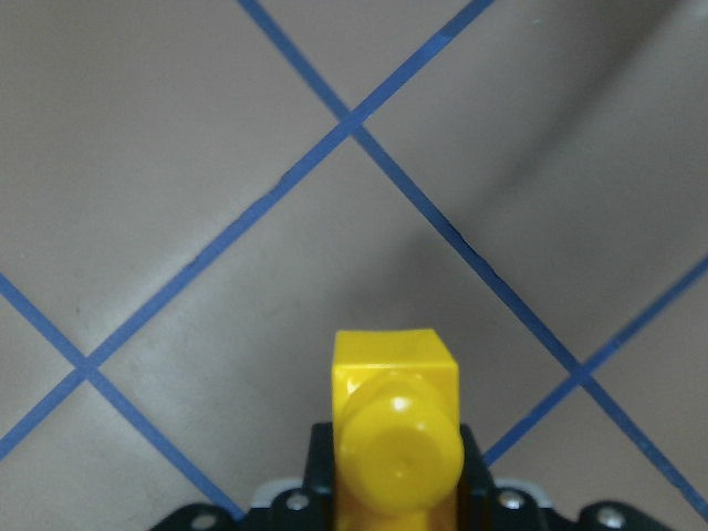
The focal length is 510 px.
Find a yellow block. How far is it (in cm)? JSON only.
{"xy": [399, 450], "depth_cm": 11.5}
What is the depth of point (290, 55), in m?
0.328
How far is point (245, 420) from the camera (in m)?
0.349
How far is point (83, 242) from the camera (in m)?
0.334
